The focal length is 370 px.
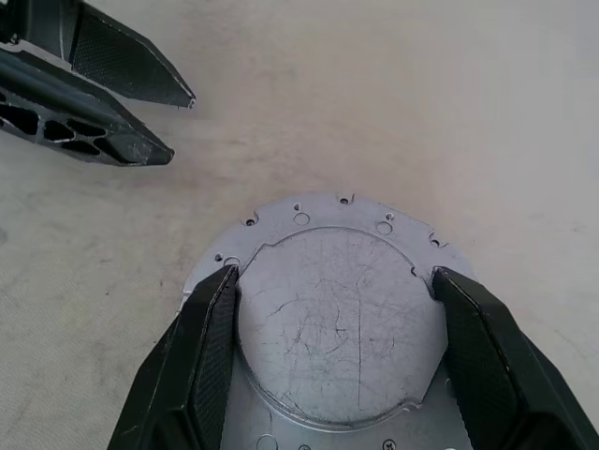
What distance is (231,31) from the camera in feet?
0.689

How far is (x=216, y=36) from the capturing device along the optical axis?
0.207m

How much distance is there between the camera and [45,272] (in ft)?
0.405

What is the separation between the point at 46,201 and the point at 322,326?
0.117m

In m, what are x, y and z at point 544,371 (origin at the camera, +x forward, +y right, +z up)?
(0.066, 0.045, -0.027)

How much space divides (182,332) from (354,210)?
64mm

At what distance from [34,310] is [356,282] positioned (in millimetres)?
101

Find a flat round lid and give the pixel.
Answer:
(337, 327)

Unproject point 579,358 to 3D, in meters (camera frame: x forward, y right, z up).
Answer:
(0.116, 0.090, -0.043)

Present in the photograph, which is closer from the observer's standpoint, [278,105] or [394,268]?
[394,268]

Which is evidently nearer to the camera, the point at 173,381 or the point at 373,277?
the point at 173,381

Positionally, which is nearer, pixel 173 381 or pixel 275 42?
pixel 173 381

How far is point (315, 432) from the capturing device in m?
0.085

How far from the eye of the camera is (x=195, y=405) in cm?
6.4

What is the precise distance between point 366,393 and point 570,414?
1.52 inches

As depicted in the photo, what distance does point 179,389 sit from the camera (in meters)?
0.064

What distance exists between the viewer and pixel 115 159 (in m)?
0.134

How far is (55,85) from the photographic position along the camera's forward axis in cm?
11.1
